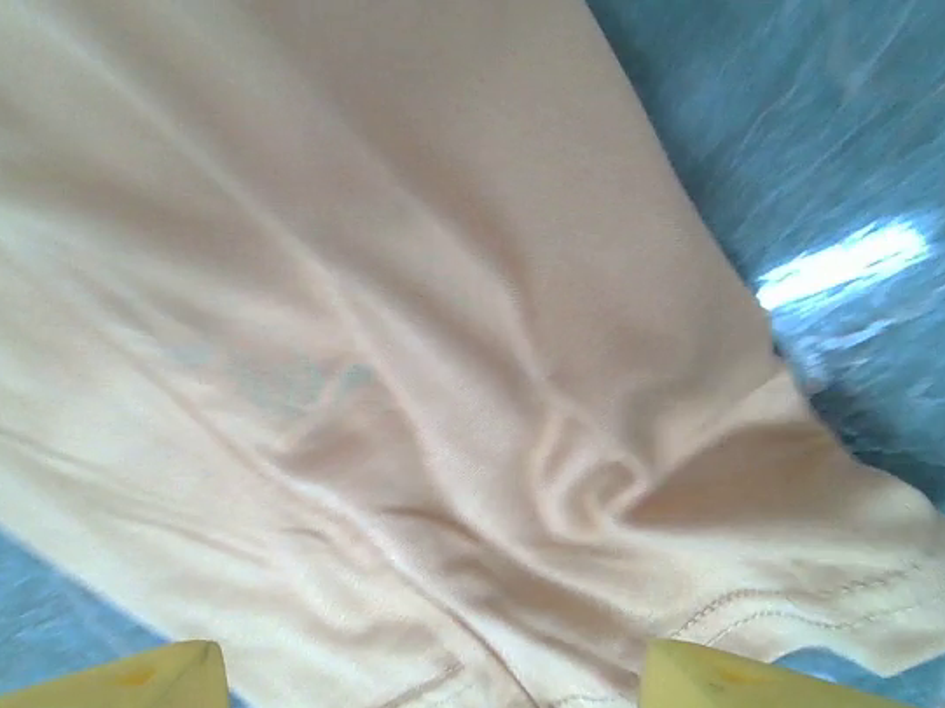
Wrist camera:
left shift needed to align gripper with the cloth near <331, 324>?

yes

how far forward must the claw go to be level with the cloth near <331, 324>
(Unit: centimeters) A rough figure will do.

About 6 cm, forward only.

